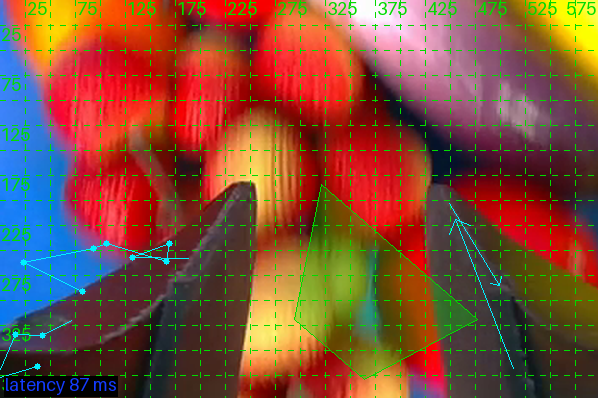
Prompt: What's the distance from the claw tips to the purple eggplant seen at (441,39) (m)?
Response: 0.068 meters

